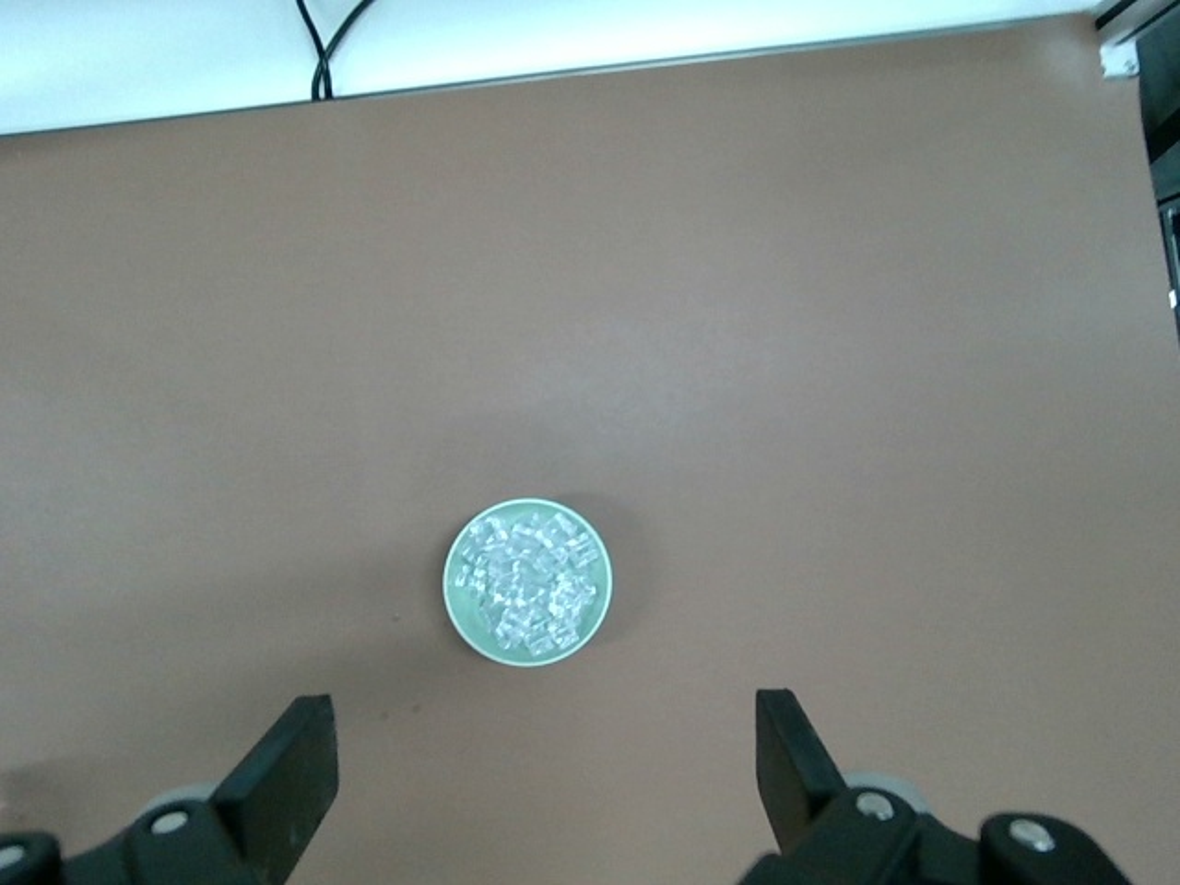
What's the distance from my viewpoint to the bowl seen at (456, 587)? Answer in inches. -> 22.8 in.
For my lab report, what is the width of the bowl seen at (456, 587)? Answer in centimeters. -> 13.8 cm.
